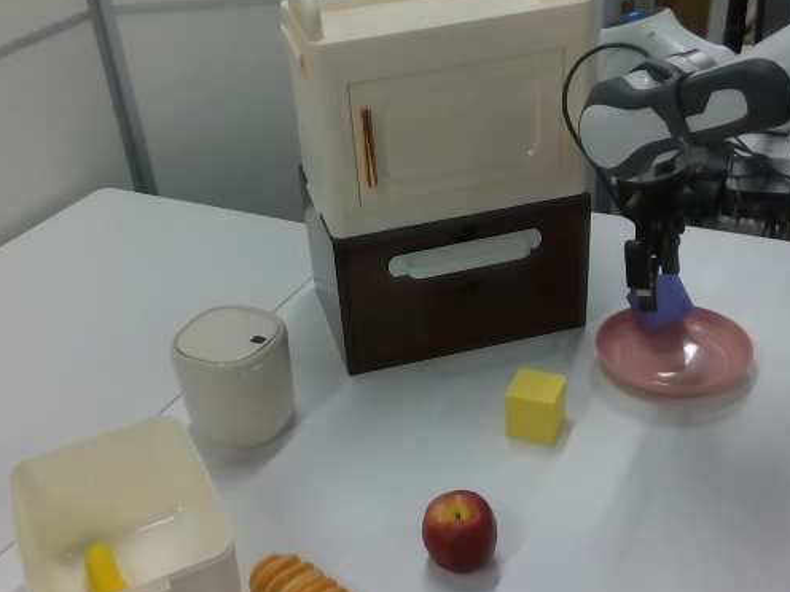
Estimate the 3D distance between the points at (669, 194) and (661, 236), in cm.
5.7
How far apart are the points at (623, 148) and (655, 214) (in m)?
0.196
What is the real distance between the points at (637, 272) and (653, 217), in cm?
7.2
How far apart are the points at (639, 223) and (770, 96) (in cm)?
34.5
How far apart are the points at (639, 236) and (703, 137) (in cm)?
27.4
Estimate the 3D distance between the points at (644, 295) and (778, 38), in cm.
41.6
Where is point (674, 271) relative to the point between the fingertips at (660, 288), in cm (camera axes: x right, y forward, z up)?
2.6, 2.6, 2.3
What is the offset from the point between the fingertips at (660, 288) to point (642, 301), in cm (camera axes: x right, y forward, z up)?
-3.4, -4.5, -1.6
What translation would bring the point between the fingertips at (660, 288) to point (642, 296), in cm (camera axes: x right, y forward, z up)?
-3.5, -4.9, -1.1
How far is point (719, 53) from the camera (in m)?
0.982
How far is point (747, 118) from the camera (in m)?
0.825
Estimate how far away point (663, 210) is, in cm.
112.2
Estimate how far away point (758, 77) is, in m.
0.803
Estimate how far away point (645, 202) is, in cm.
112.1
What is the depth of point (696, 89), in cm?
85.7
